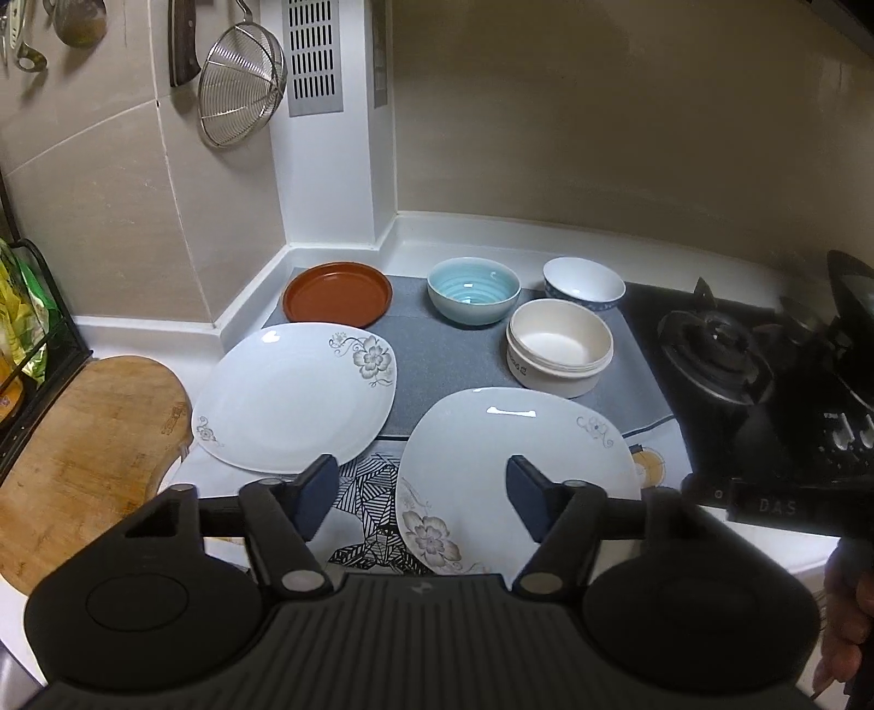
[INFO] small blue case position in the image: not in the image
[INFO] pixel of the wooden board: <82, 447>
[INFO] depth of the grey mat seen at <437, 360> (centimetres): 47
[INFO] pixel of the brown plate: <338, 293>
